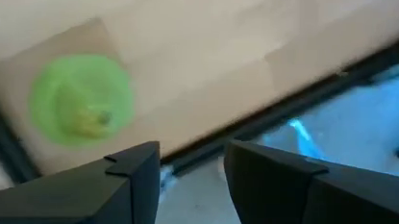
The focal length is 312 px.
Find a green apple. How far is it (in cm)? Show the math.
Position in the image: (82, 99)
Edge pixels: (30, 110), (130, 88)
Apparent size = √((130 − 30)² + (110 − 88)²) = 102 px
Real size ≈ 9.2 cm
Distance = focal length × real size ÷ apparent size = 312 × 9.2 ÷ 102 = 28.1 cm
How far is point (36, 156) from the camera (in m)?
0.291
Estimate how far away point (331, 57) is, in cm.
30.6
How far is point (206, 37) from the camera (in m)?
0.285
